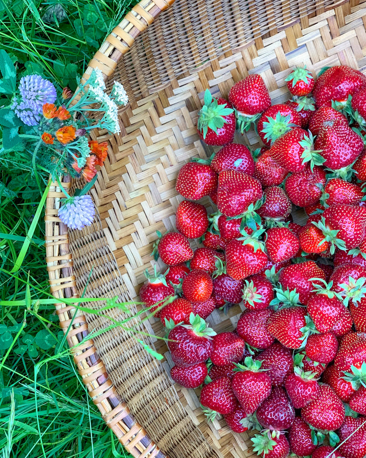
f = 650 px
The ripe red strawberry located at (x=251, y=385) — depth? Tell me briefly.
Around 17.7 inches.

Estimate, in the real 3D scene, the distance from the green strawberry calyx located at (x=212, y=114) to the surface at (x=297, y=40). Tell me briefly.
Roughly 3.6 inches in a straight line.

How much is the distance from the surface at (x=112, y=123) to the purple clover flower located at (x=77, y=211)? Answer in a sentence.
I get 2.4 inches.

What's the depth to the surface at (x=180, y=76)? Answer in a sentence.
It's roughly 19.0 inches from the lens.

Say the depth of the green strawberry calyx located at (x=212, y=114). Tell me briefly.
Around 18.2 inches.

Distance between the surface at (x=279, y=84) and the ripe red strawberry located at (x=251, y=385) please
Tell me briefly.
Close to 8.8 inches.

